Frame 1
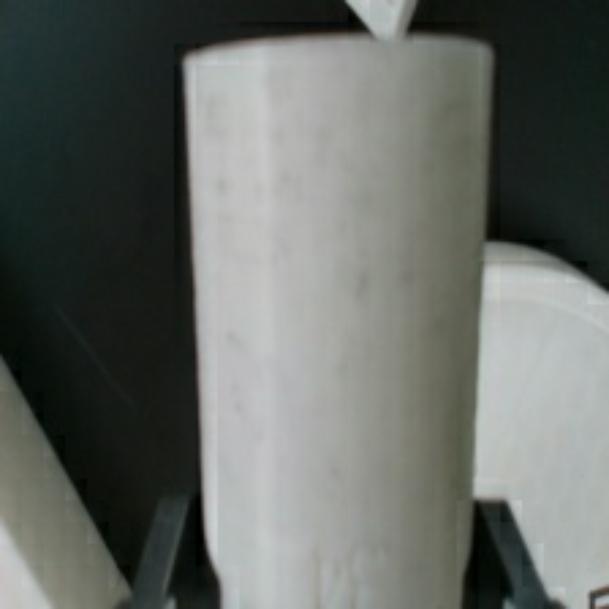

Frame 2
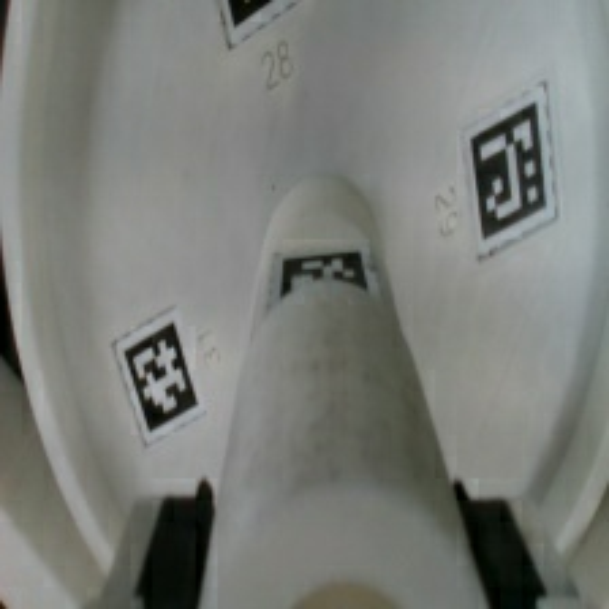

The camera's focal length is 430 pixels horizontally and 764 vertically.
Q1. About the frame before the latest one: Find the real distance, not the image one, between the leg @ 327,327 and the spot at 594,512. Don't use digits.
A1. Six inches.

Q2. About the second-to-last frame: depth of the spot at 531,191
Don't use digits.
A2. Six inches.

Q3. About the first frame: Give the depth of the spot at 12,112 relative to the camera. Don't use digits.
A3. Six inches.

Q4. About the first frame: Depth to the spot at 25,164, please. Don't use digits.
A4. Six inches.

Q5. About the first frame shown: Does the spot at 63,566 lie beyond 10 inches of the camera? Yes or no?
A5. No.

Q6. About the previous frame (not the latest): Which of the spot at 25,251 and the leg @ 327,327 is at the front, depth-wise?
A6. The leg @ 327,327.

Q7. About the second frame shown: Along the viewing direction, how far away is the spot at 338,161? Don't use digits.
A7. Five inches.

